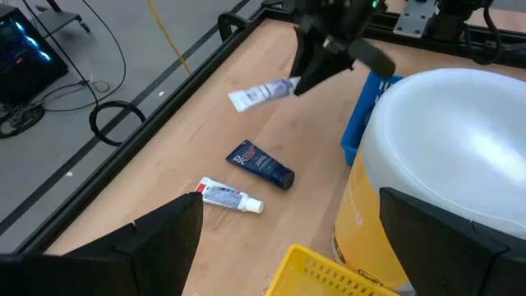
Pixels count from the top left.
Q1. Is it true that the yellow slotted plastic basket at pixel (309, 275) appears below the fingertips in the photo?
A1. Yes

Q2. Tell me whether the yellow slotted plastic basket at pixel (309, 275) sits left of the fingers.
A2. No

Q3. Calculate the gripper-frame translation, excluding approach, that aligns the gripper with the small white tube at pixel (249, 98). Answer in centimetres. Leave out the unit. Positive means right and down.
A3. (-3.1, -0.3)

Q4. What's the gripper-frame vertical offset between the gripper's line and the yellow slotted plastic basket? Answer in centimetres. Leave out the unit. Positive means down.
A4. 17.1

